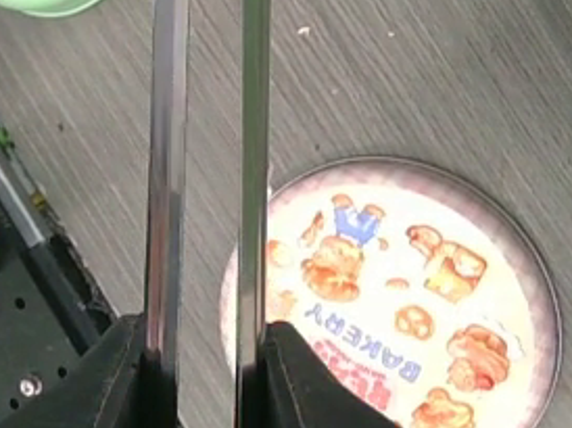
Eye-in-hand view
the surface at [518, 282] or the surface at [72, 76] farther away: the surface at [72, 76]
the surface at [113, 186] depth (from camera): 37.0 cm
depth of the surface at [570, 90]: 29.0 cm
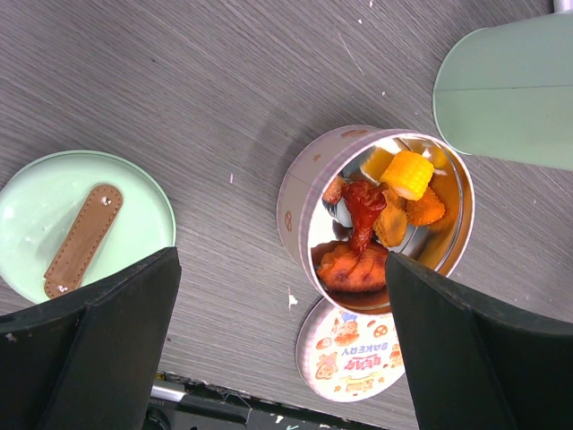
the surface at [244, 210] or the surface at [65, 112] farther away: the surface at [244, 210]
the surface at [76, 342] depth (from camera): 7.5 cm
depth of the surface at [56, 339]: 6.8 cm
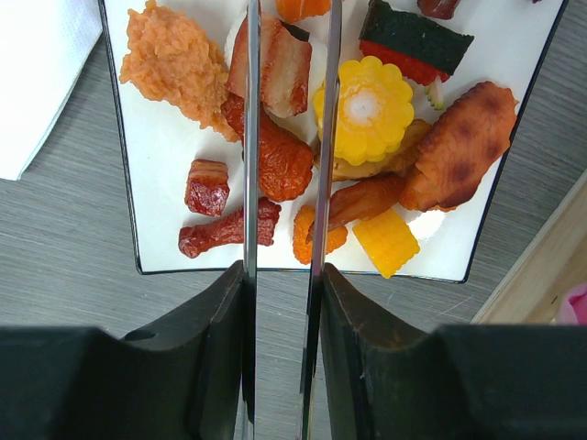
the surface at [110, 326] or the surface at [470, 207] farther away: the surface at [110, 326]
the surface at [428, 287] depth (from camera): 27.2 cm
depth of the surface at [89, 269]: 25.2 cm
